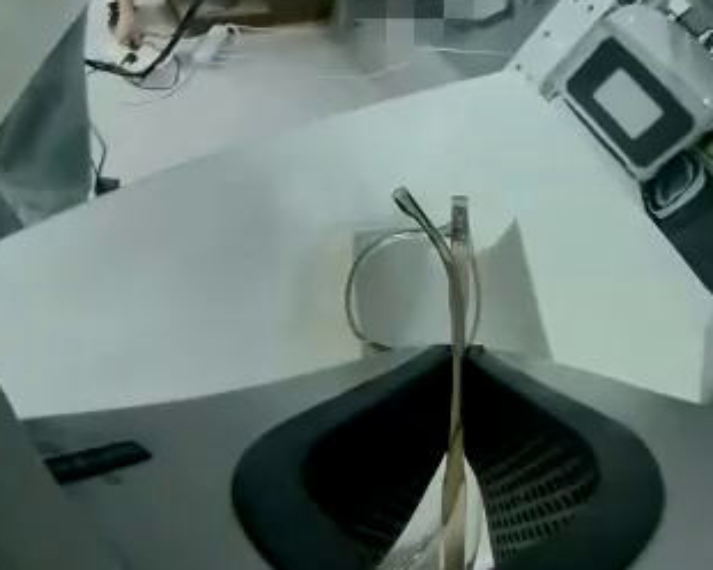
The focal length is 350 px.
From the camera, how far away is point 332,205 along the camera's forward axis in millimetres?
206

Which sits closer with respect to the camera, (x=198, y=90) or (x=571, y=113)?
(x=571, y=113)

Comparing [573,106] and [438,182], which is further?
[573,106]

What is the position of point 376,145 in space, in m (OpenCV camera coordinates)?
(0.010, -0.094, 0.229)

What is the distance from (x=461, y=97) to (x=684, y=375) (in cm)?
34.4

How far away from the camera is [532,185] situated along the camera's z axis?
0.871ft

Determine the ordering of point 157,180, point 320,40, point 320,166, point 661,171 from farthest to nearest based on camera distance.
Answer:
point 320,40 → point 661,171 → point 320,166 → point 157,180

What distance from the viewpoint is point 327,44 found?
121.2 centimetres

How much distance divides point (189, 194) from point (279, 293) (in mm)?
70

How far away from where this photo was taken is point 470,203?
23.8cm

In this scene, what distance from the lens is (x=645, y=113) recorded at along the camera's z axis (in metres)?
0.422

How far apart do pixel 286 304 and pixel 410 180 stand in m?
0.115

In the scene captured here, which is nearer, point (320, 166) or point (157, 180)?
point (157, 180)

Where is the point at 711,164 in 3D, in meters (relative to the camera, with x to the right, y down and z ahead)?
(0.580, -0.158, 0.359)

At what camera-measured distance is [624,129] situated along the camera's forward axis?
0.471 m

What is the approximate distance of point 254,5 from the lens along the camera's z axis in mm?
1062

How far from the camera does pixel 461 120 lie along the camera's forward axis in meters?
0.265

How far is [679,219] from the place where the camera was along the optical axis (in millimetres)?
431

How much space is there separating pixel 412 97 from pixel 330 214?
0.449ft

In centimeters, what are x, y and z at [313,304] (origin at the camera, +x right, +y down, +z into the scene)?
(-2.1, 1.0, 18.5)

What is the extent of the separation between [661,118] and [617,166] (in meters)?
0.131

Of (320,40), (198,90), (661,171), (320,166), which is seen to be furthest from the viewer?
(320,40)

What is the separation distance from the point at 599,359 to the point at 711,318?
0.771 ft
